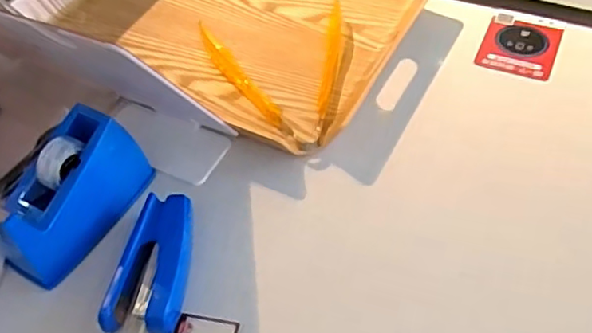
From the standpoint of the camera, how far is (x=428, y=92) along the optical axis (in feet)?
2.04

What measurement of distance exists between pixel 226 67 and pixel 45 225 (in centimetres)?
25.7

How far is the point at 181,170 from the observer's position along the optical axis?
60.9cm

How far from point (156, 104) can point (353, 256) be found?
0.25 meters

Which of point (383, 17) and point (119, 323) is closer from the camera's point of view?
point (119, 323)

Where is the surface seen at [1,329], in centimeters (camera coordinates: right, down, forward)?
(-24.0, 13.3, 48.5)

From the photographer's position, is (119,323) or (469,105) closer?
(119,323)

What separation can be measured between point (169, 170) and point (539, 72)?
0.39 m

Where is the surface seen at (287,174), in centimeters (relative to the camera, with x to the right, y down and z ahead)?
(-0.8, 0.8, 56.2)

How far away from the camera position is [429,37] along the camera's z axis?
674 mm

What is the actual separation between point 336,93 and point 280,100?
59mm

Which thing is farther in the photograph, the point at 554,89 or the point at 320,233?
the point at 554,89

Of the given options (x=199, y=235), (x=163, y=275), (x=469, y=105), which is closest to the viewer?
(x=163, y=275)

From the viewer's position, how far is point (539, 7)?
2087mm

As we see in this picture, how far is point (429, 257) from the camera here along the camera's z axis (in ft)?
1.66

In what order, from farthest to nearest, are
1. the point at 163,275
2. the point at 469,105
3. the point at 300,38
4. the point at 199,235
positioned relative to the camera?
the point at 300,38 > the point at 469,105 > the point at 199,235 > the point at 163,275

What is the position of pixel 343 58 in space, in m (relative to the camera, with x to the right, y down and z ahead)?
(0.050, -0.116, 0.650)

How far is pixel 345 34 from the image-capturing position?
0.68 m

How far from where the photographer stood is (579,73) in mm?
625

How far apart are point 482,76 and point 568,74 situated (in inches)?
3.28

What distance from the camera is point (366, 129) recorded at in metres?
0.59

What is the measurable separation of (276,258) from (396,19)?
1.073 ft

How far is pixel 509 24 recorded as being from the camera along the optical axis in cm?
67.9
